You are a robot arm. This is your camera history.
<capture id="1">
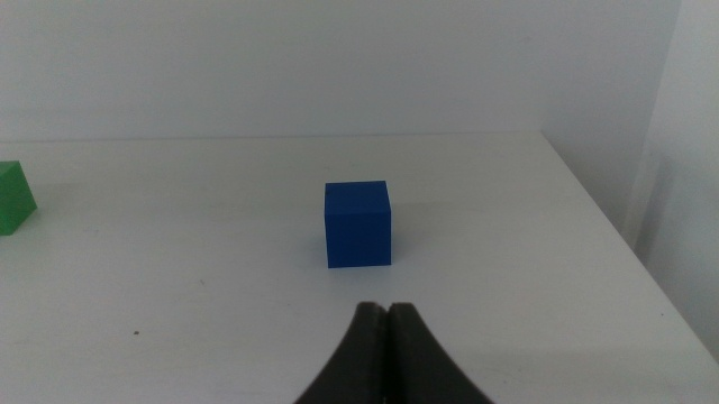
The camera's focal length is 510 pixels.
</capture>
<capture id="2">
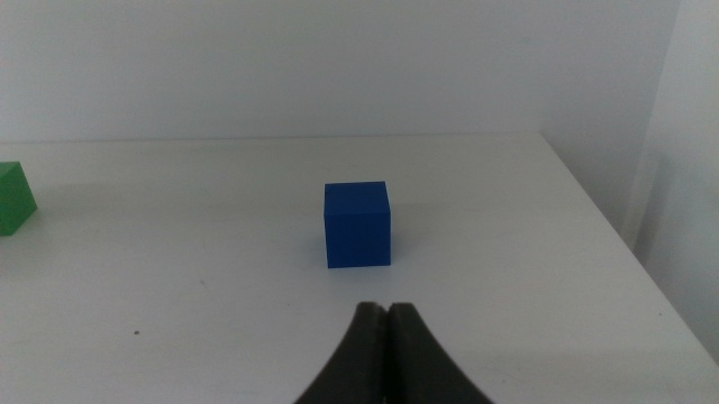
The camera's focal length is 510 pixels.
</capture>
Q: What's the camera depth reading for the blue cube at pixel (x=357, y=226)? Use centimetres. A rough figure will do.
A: ~38 centimetres
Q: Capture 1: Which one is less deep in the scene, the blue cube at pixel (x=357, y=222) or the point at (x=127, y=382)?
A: the point at (x=127, y=382)
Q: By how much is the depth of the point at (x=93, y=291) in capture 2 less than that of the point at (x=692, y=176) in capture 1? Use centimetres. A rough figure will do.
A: 18 centimetres
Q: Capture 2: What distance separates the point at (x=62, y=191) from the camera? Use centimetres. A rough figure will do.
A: ~54 centimetres
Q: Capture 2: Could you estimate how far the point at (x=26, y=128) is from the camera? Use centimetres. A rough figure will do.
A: ~66 centimetres
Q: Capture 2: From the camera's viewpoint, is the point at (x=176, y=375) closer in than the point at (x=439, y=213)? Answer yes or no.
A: yes
